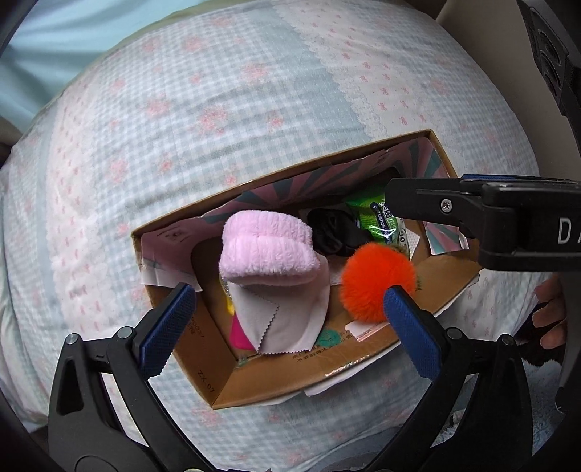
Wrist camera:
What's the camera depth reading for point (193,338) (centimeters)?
17 cm
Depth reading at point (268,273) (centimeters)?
15 cm
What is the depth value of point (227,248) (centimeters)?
16 cm
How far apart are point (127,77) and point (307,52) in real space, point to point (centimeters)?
35 cm
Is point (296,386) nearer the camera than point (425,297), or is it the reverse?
point (296,386)
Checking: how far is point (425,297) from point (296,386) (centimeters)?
15 cm
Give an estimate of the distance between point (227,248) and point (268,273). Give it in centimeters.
3 cm
